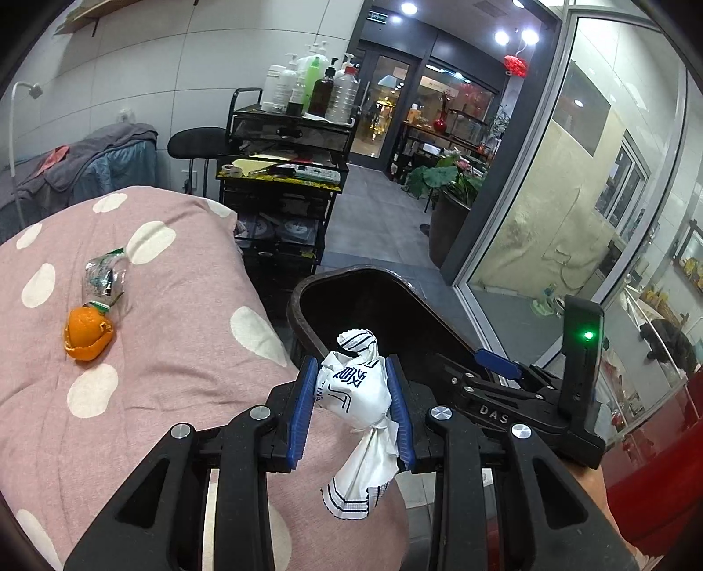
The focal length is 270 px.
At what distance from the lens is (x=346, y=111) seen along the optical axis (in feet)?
2.056

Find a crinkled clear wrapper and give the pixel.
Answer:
(105, 279)

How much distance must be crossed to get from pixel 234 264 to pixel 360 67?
14.070ft

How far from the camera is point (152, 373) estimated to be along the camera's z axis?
6.33 inches

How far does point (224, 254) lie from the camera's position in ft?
0.950

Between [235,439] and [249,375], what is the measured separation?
12.6cm

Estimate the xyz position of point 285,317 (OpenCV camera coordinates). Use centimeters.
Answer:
(-27.4, 9.3, 108.4)

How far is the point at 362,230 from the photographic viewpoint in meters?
2.272

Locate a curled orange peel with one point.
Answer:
(88, 336)

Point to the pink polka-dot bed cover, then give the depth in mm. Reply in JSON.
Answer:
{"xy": [175, 351], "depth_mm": 175}

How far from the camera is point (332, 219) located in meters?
2.281

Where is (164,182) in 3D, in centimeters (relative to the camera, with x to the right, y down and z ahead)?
(-92.1, -55.4, 100.3)

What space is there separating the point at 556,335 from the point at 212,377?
214.2cm

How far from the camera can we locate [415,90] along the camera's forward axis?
125.48 inches

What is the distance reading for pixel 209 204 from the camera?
1.275 ft

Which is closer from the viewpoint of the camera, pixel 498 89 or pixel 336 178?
pixel 336 178

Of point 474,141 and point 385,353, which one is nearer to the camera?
point 385,353

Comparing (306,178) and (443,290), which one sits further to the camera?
(443,290)

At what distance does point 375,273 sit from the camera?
0.442m

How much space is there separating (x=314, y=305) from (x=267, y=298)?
0.664m

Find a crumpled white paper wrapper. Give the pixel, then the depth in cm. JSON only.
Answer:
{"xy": [358, 395], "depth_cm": 9.8}
